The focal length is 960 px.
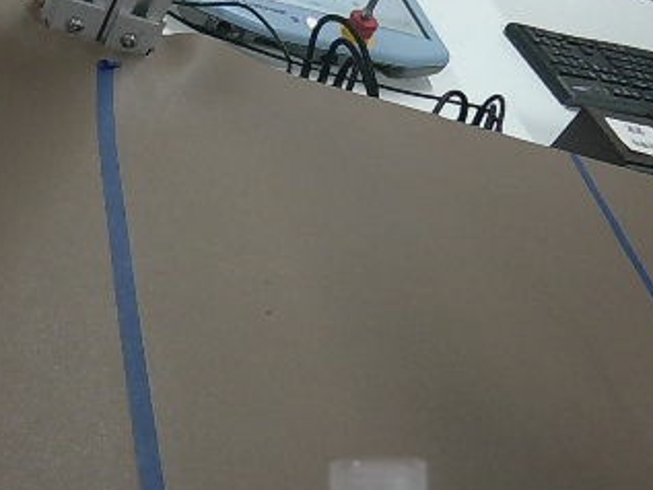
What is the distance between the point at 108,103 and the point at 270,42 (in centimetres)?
35.1

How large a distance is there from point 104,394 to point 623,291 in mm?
392

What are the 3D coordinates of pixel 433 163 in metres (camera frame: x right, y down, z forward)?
(0.072, -0.055, 0.646)

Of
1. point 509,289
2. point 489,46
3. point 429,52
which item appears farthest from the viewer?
point 489,46

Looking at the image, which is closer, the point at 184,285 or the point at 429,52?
the point at 184,285

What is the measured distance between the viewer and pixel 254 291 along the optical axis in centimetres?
47.6

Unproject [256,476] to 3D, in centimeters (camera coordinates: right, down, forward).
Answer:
(-2.9, 9.5, 40.3)

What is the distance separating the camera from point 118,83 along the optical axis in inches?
20.97

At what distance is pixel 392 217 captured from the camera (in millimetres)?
579

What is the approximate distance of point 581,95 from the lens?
108.8 cm

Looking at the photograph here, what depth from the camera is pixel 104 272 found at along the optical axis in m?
0.436

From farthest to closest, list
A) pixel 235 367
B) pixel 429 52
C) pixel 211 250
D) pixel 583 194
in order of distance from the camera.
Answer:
pixel 429 52, pixel 583 194, pixel 211 250, pixel 235 367

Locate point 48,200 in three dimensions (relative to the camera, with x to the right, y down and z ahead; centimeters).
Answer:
(-13.1, -2.1, 44.9)

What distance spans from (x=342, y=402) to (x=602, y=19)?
107.2 centimetres

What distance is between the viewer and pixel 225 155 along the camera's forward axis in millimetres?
539

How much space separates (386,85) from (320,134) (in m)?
0.316

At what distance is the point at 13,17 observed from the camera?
0.525m

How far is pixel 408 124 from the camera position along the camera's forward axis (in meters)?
0.666

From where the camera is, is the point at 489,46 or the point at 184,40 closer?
the point at 184,40

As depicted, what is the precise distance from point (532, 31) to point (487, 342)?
71.0cm

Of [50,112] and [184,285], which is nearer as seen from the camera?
[184,285]

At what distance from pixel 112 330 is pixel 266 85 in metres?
0.243

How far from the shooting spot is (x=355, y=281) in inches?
20.46
